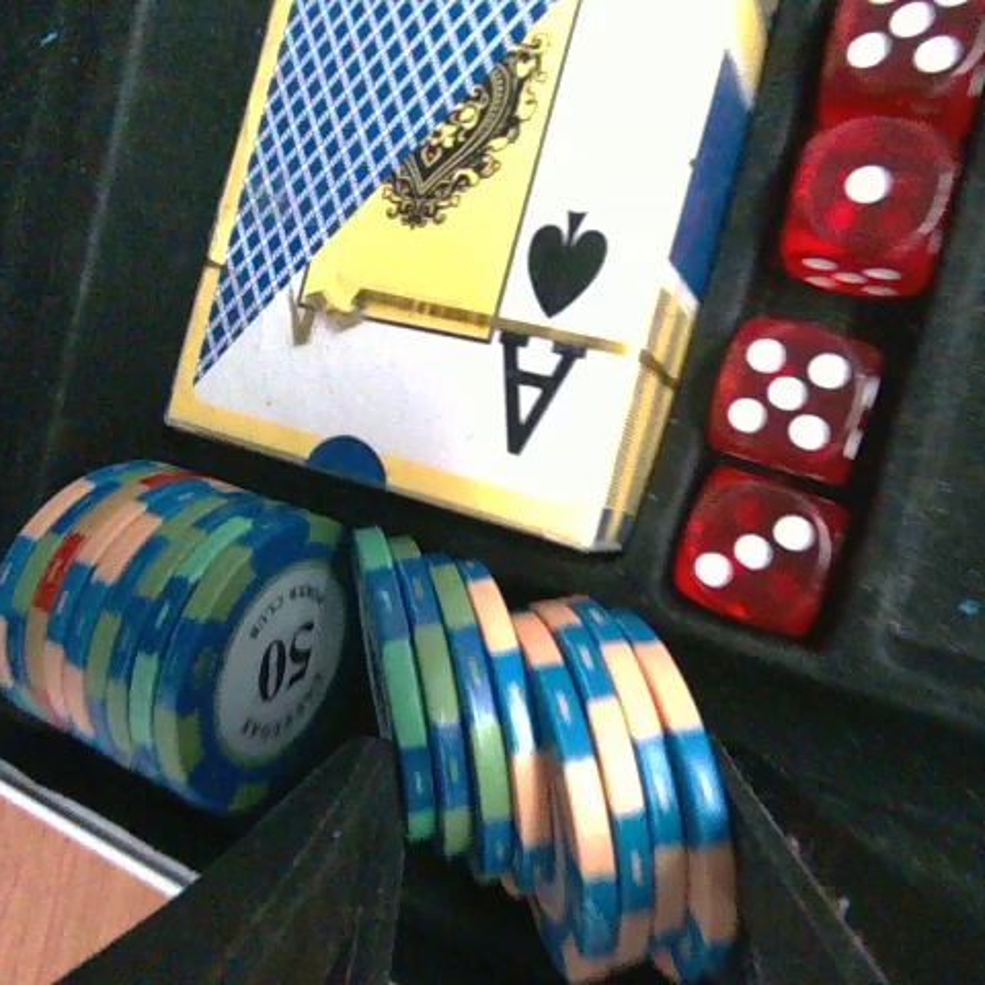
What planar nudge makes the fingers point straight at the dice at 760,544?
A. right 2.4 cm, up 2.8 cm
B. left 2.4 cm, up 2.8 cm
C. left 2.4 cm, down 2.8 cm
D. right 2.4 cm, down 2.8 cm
A. right 2.4 cm, up 2.8 cm
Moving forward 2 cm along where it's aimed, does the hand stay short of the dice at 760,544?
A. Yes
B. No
B. No
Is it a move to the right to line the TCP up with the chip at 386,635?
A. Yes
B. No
B. No
